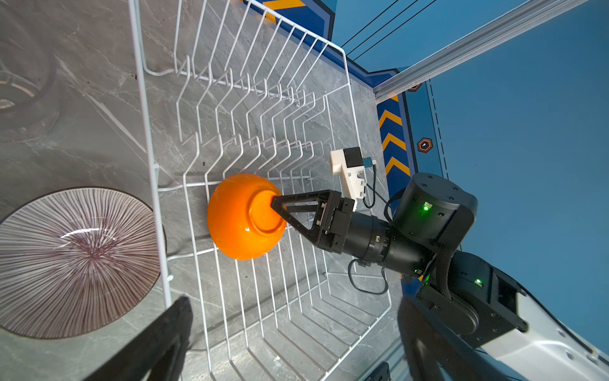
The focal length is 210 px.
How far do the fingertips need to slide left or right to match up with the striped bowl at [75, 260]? Left 22.2 cm
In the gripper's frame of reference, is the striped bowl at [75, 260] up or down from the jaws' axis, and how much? Down 7.2 cm
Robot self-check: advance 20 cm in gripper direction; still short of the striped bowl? No
